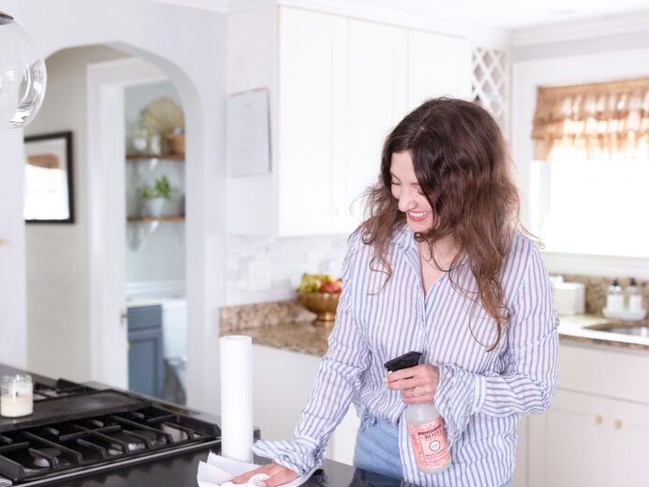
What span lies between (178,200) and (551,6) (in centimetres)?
255

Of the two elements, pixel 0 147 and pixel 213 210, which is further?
pixel 213 210

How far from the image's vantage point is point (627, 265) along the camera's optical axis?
4.38 m

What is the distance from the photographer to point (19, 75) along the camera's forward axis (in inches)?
69.2

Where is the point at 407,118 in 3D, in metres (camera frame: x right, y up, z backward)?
(0.17, 0.25, -1.82)

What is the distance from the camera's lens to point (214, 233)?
12.9 feet

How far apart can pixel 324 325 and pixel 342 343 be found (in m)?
2.17

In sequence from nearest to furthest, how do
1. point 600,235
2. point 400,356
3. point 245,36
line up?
1. point 400,356
2. point 245,36
3. point 600,235

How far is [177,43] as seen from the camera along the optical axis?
375cm

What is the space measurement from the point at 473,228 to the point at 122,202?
346 cm

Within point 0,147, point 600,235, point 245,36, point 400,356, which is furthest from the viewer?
point 600,235

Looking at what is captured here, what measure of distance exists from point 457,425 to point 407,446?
0.17 meters

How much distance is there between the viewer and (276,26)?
12.1ft

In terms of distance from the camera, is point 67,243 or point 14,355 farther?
point 67,243

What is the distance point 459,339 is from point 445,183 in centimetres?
33

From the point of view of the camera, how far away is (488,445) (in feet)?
6.15

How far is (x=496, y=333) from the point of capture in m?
1.83

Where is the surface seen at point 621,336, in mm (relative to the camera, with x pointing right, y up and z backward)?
(1222, -382, -3753)

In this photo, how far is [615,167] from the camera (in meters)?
4.53

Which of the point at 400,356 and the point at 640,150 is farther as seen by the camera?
the point at 640,150

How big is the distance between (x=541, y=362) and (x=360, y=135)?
2400 mm

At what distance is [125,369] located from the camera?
4.93m

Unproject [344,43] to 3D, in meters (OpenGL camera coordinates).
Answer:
(0.09, 0.87, -3.93)
